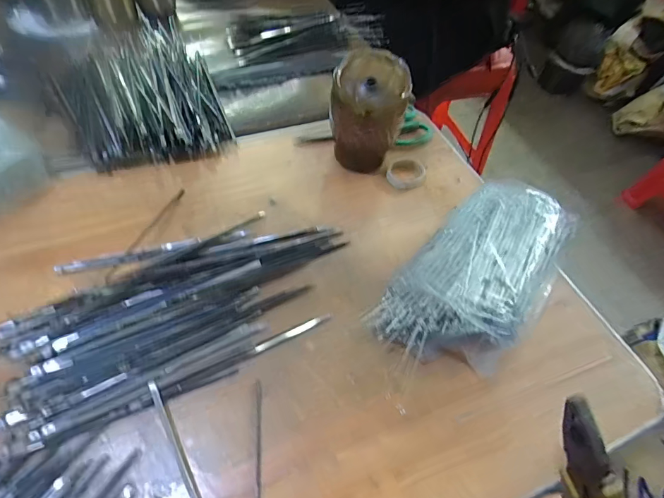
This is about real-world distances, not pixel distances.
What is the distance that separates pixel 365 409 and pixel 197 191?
0.299m

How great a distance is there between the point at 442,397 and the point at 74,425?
29.2 cm

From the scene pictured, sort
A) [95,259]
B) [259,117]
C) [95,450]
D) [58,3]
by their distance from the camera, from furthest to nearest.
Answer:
[58,3]
[259,117]
[95,259]
[95,450]

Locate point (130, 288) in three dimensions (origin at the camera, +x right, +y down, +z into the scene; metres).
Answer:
(-0.180, 0.035, 0.363)

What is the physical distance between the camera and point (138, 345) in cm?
34.1

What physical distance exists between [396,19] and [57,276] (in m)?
1.046

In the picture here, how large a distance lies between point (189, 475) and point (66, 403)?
0.113 meters

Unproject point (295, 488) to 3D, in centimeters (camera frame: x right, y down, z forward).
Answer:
(-2.7, 17.8, 30.2)

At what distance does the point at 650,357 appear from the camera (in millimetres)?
461

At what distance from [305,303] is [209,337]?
0.297ft

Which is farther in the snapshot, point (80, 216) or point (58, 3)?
point (58, 3)

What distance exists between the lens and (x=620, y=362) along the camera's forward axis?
0.377m

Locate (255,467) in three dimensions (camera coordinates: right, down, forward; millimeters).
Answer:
(-57, 165, 306)

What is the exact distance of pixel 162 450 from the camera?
1.006 ft

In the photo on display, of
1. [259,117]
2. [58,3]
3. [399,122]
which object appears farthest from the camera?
[58,3]

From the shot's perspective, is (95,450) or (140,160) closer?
(95,450)

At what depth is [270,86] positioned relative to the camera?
0.598m

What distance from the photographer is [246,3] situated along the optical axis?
0.722 metres

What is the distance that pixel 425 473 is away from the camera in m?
0.316

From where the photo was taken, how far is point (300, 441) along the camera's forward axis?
0.320 metres

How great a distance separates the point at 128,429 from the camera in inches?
12.30

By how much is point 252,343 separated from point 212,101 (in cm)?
33.1

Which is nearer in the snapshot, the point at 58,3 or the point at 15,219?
the point at 15,219
